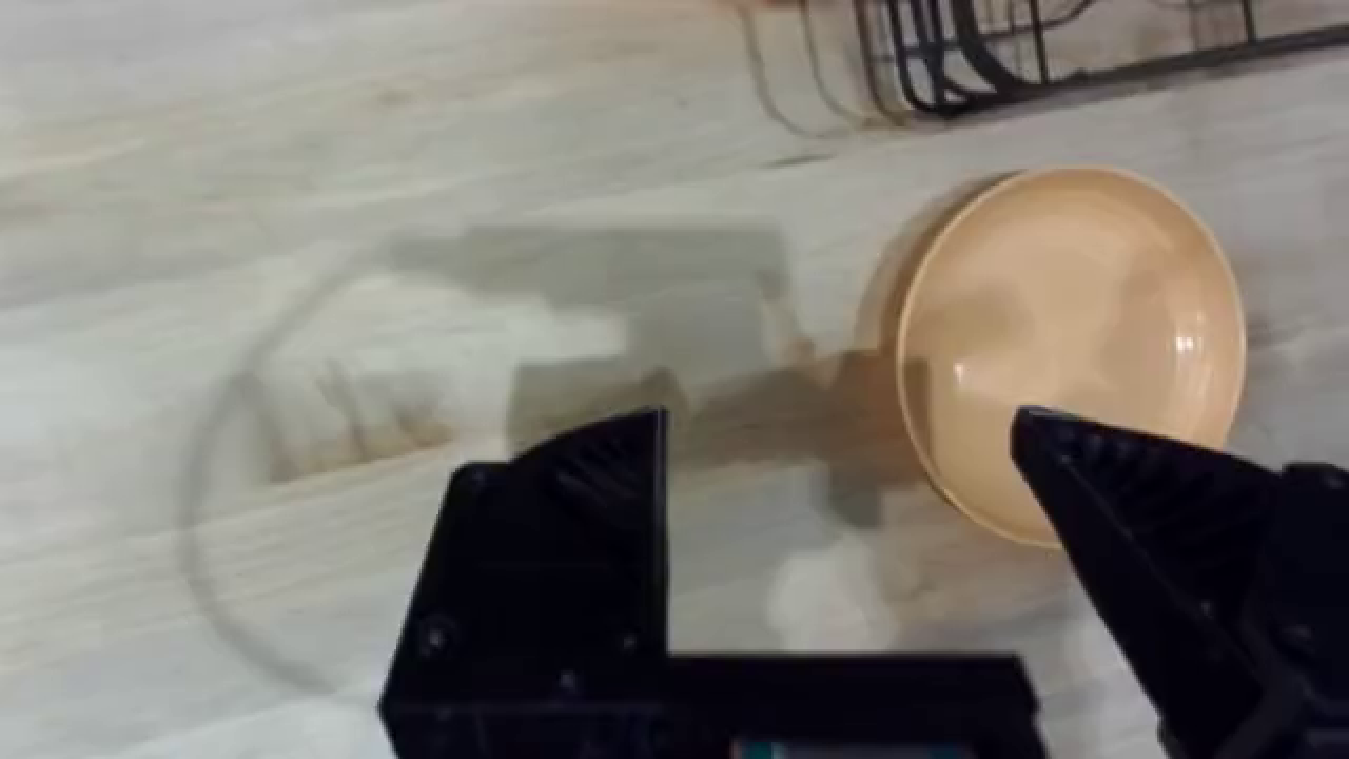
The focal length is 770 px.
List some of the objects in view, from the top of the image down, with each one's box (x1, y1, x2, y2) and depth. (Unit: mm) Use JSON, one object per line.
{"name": "black wire rack", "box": [854, 0, 1349, 118], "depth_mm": 361}
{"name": "beige plastic bowl", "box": [896, 169, 1246, 546], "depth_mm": 378}

